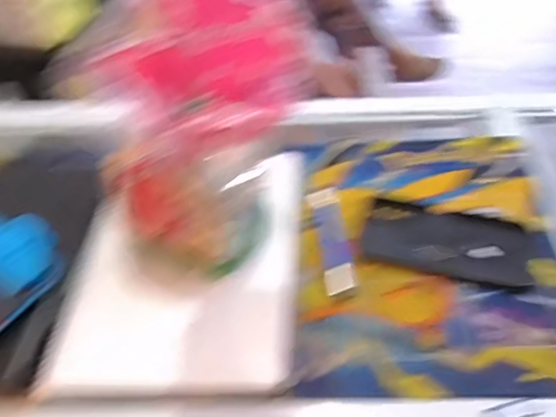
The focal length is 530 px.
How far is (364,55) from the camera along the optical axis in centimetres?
195.4

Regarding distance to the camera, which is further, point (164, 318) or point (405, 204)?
point (405, 204)

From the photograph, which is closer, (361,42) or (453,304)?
(453,304)

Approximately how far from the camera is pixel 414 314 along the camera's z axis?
0.45m

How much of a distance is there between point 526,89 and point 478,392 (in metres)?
1.93

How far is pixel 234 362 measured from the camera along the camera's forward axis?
1.397 feet

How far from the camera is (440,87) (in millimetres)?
2033

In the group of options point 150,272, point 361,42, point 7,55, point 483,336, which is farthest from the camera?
point 361,42

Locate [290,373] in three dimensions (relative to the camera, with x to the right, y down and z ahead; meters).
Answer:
(0.011, 0.132, 0.421)

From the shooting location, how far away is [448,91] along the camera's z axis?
6.687ft

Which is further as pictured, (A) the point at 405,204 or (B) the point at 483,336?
(A) the point at 405,204

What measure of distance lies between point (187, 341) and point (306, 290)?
11.0 centimetres

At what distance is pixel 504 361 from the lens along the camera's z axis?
0.41 meters

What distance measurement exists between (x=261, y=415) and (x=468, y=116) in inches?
16.20

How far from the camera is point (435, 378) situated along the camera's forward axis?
41.4 cm

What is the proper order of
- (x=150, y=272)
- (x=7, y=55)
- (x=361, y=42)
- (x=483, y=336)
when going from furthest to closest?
(x=361, y=42) → (x=7, y=55) → (x=150, y=272) → (x=483, y=336)

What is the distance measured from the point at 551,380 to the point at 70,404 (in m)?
0.38

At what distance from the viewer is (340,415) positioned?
0.40 m

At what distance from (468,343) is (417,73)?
1740 millimetres

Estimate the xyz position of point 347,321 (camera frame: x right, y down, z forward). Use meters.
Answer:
(0.060, 0.097, 0.452)

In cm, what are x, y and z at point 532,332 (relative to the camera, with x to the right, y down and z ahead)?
(21.3, 10.4, 42.4)

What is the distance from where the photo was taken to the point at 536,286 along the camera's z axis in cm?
44.8

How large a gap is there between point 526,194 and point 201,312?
34.0 centimetres
